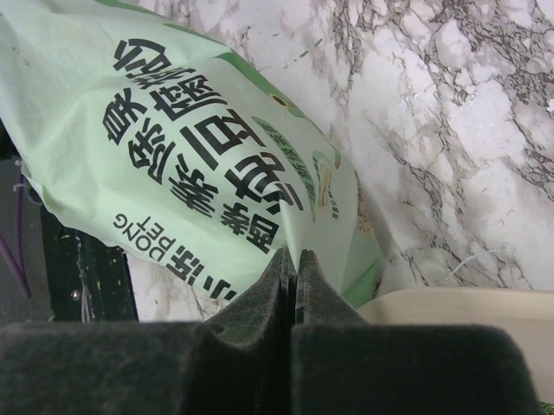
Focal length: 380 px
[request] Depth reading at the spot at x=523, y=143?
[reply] I'd say 233 millimeters.
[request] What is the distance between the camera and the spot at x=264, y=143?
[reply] Depth: 154 millimeters.
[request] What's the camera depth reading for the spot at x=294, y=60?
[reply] Maybe 341 millimeters.
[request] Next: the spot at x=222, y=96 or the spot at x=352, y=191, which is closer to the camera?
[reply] That's the spot at x=222, y=96.
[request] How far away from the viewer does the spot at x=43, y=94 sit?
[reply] Around 193 millimeters.
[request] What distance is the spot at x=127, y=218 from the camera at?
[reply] 172 millimeters, roughly.
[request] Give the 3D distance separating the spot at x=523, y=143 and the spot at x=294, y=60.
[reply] Roughly 203 millimeters.
